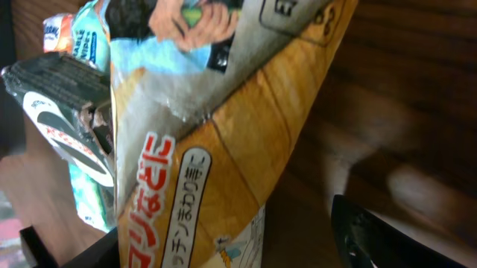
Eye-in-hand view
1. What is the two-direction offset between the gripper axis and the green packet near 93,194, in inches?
4.4 inches to the left, 2.0 inches down.
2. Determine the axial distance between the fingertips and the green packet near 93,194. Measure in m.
About 0.078 metres.
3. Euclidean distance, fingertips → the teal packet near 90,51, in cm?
About 12.3 centimetres.
